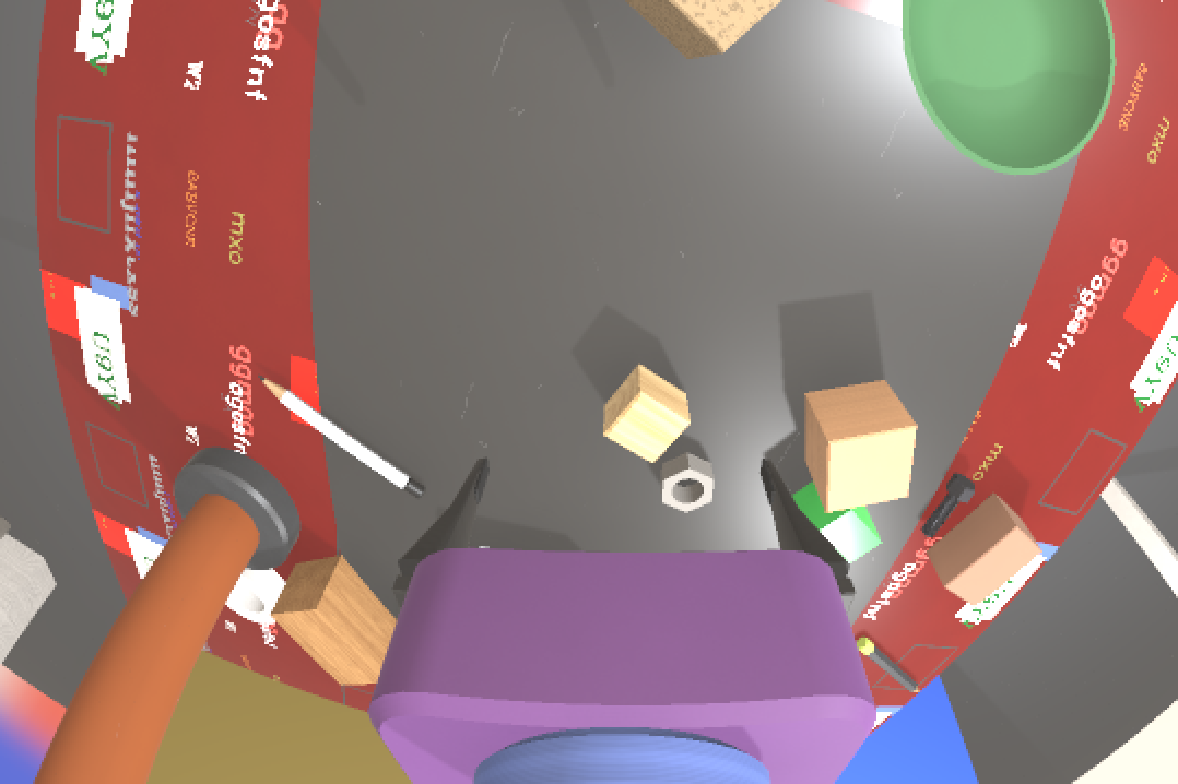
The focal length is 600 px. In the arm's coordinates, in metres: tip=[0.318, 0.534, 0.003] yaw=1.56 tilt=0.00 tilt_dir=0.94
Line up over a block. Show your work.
Block: at (840, 525)
Where the gripper would land: (625, 339)
Gap right in the picture ≈ 0.109 m
Gap up in the picture ≈ -0.086 m
Picture right, in the arm's axes = (cos(yaw), sin(yaw)) = (cos(1.56), sin(1.56)) = (0.011, 1.000)
Picture up, in the arm's axes = (-sin(yaw), cos(yaw)) = (-1.000, 0.011)
Move = gap right × picture right + gap up × picture up = 0.109 × (0.011, 1.000) + (-0.086) × (-1.000, 0.011) = (0.087, 0.108) m
Target = tip + move = (0.318, 0.534) + (0.087, 0.108) = (0.405, 0.642) m
Distance to move = √(0.087² + 0.108²) = 0.139 m
Lined up before the move (within 0.02 m)? 0.139 ≥ 0.02, so no
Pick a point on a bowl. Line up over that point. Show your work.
Bowl: at (1008, 42)
Where the gripper would land: (625, 339)
Gap right in the picture ≈ 0.167 m
Gap up in the picture ≈ 0.150 m
Picture right, in the arm's axes = (cos(yaw), sin(yaw)) = (cos(1.56), sin(1.56)) = (0.011, 1.000)
Picture up, in the arm's axes = (-sin(yaw), cos(yaw)) = (-1.000, 0.011)
Move = gap right × picture right + gap up × picture up = 0.167 × (0.011, 1.000) + 0.150 × (-1.000, 0.011) = (-0.148, 0.169) m
Target = tip + move = (0.318, 0.534) + (-0.148, 0.169) = (0.170, 0.703) m
Distance to move = √((-0.148)² + 0.169²) = 0.225 m
Lined up before the move (within 0.02 m)? 0.225 ≥ 0.02, so no
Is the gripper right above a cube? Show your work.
Cube: at (645, 413)
Where the gripper would land: (625, 339)
Gap right in the picture ≈ 0.008 m
Gap up in the picture ≈ -0.023 m
Picture right, in the arm's axes = (cos(yaw), sin(yaw)) = (cos(1.56), sin(1.56)) = (0.011, 1.000)
Picture up, in the arm's axes = (-sin(yaw), cos(yaw)) = (-1.000, 0.011)
Move = gap right × picture right + gap up × picture up = 0.008 × (0.011, 1.000) + (-0.023) × (-1.000, 0.011) = (0.023, 0.008) m
Target = tip + move = (0.318, 0.534) + (0.023, 0.008) = (0.341, 0.542) m
Distance to move = √(0.023² + 0.008²) = 0.024 m
Lined up (within 0.02 m)? 0.024 ≥ 0.02, so no
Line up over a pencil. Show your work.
Pencil: at (346, 440)
Where the gripper would land: (625, 339)
Gap right in the picture ≈ -0.148 m
Gap up in the picture ≈ -0.055 m
Picture right, in the arm's axes = (cos(yaw), sin(yaw)) = (cos(1.56), sin(1.56)) = (0.011, 1.000)
Picture up, in the arm's axes = (-sin(yaw), cos(yaw)) = (-1.000, 0.011)
Move = gap right × picture right + gap up × picture up = -0.148 × (0.011, 1.000) + (-0.055) × (-1.000, 0.011) = (0.053, -0.149) m
Target = tip + move = (0.318, 0.534) + (0.053, -0.149) = (0.371, 0.385) m
Distance to move = √(0.053² + (-0.149)²) = 0.158 m
Lined up before the move (within 0.02 m)? 0.158 ≥ 0.02, so no
